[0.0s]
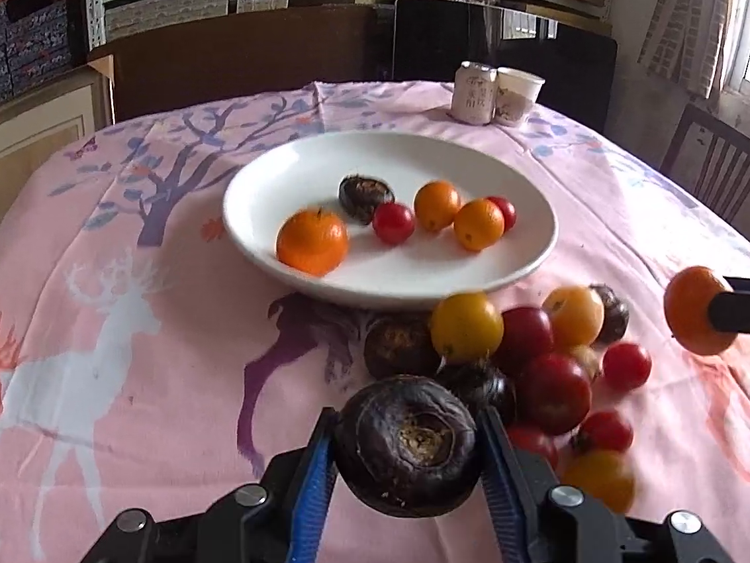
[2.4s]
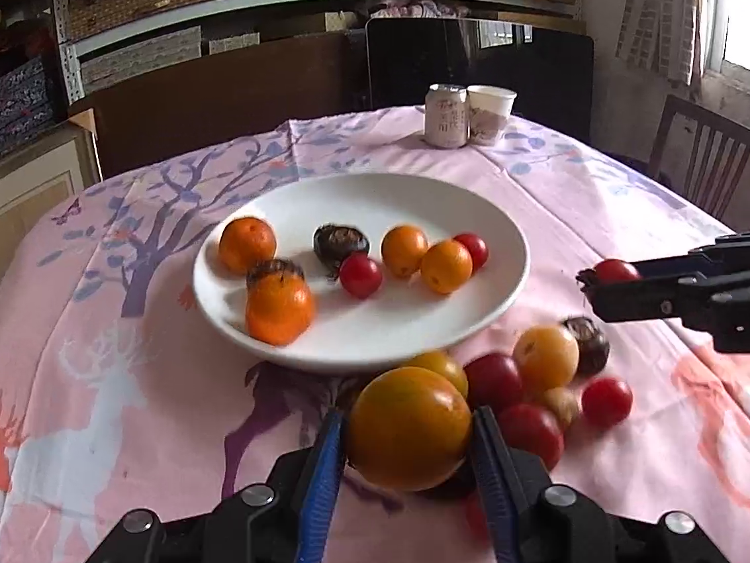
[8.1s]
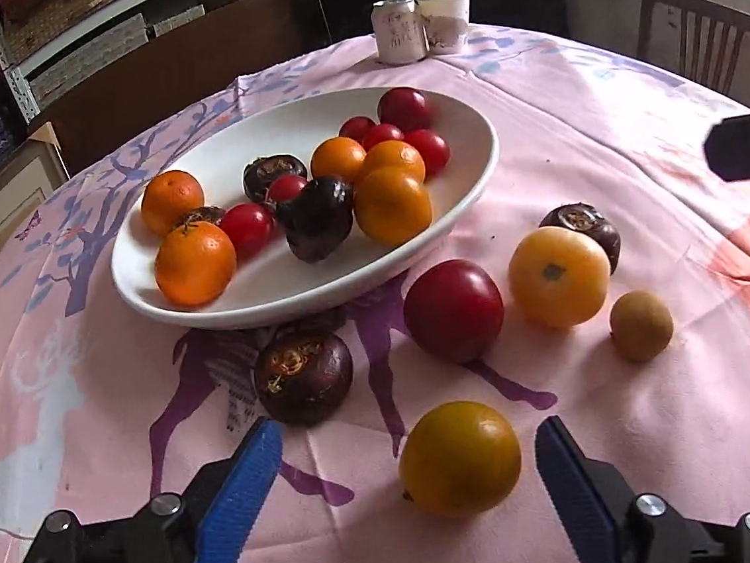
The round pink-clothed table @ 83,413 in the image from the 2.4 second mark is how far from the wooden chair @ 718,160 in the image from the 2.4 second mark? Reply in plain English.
The 3D distance between the wooden chair @ 718,160 in the image from the 2.4 second mark and the round pink-clothed table @ 83,413 in the image from the 2.4 second mark comes to 46.3 inches.
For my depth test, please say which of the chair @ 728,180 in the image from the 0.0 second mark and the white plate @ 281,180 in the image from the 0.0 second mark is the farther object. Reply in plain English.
Of the chair @ 728,180 in the image from the 0.0 second mark and the white plate @ 281,180 in the image from the 0.0 second mark, the one sitting further away is the chair.
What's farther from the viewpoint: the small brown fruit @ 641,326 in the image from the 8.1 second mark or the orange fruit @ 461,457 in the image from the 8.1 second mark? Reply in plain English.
As for the small brown fruit @ 641,326 in the image from the 8.1 second mark and the orange fruit @ 461,457 in the image from the 8.1 second mark, the farther away is the small brown fruit.
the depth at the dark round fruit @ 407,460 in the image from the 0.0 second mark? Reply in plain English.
The z-distance from the camera to the dark round fruit @ 407,460 in the image from the 0.0 second mark is 3.9 inches.
